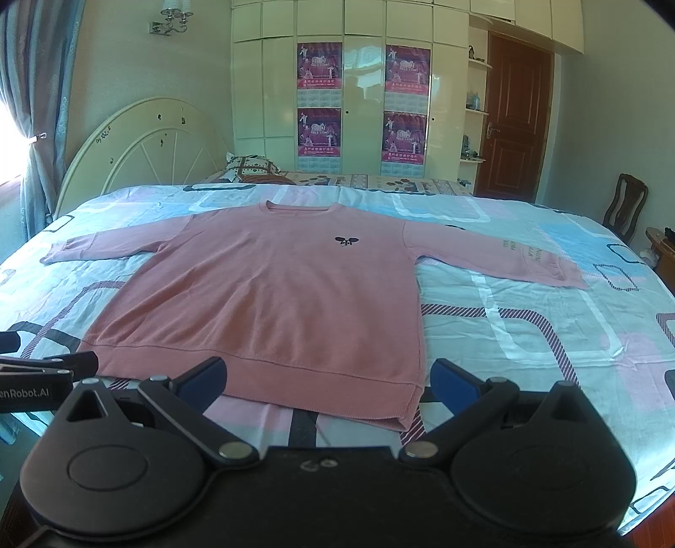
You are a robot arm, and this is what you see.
The depth of the surface at x=501, y=232 is 665 mm.
The distance between the camera and the surface at x=139, y=214 comes out to 762 mm.
The surface at x=331, y=127 and the surface at x=201, y=65 differ in depth, and the closer of them is the surface at x=201, y=65.
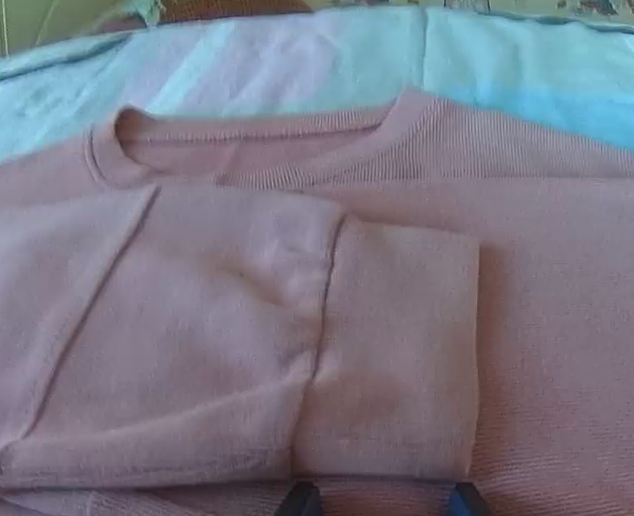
The depth of the surface at x=597, y=192 is 241 mm.
The distance between the camera and the surface at x=310, y=415 comes out to 169 mm.
The surface at x=82, y=27 and the surface at x=628, y=38 differ in depth, and the closer of them is the surface at x=628, y=38.
